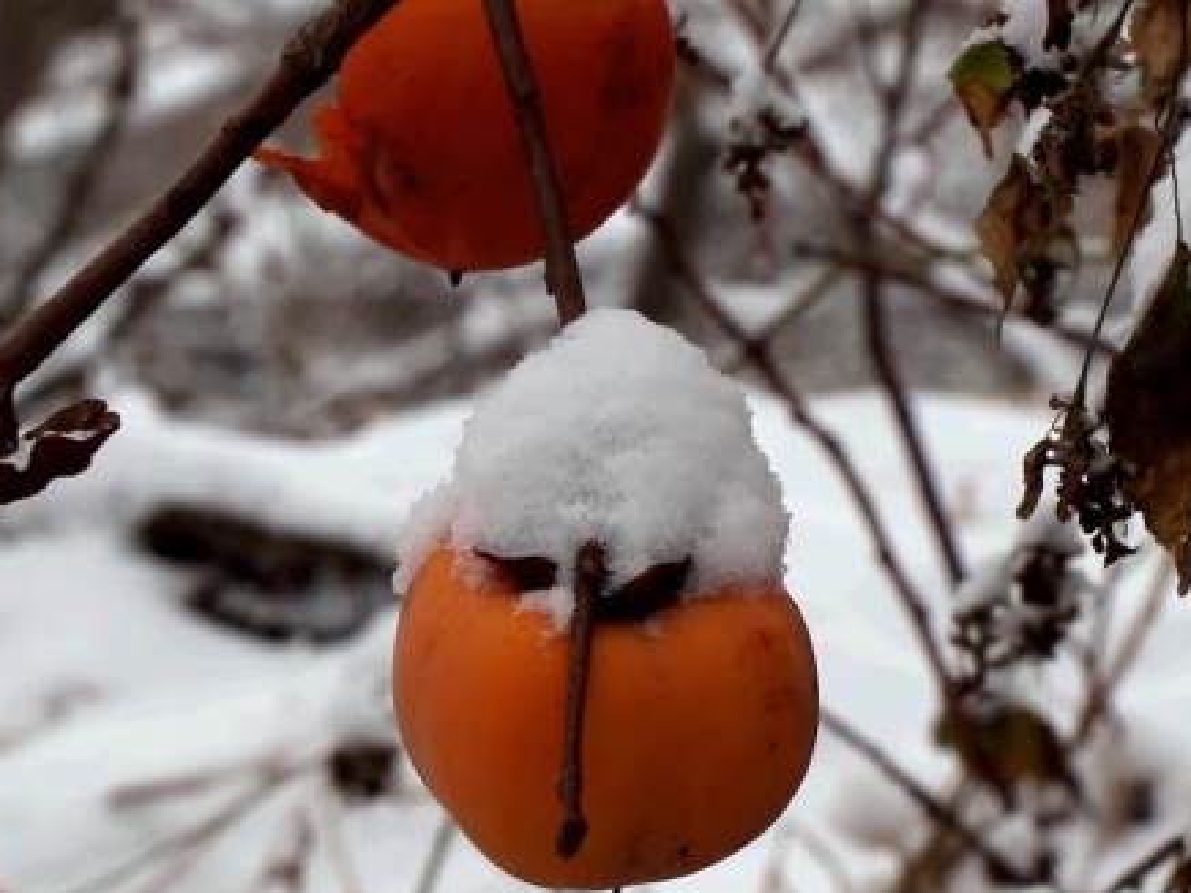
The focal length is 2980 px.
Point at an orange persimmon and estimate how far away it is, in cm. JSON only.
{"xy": [640, 730], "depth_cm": 47.0}
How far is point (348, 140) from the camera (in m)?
0.54
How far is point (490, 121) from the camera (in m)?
0.53
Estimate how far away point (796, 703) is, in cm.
47.8
